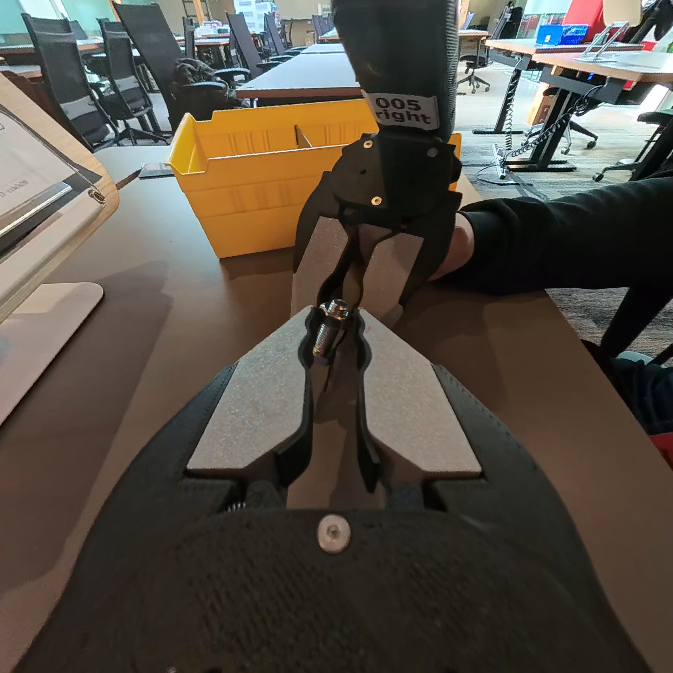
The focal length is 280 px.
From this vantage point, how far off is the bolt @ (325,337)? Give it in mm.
That's 148 millimetres.
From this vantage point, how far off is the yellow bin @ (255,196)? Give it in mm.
That's 278 millimetres.
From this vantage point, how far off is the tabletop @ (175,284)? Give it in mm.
That's 296 millimetres.
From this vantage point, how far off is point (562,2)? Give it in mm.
That's 3877 millimetres.
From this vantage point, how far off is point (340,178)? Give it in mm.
That's 175 millimetres.
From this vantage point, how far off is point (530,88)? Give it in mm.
That's 4289 millimetres.
